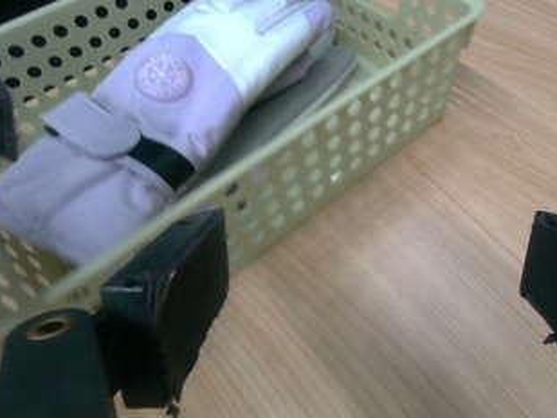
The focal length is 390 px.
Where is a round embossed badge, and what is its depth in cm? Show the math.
Pixel: (163, 76)
Endpoints: (137, 77), (190, 77)
Size in the image = 190 - 137 = 53 px
Actual size: about 2.9 cm
Depth = focal length * actual size / size in the image = 390 * 2.9 / 53 = 21.3 cm
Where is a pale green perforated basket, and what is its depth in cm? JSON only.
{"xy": [56, 49], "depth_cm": 26.5}
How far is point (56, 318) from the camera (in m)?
0.060
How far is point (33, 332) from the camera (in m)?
0.059
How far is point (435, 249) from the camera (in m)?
0.230
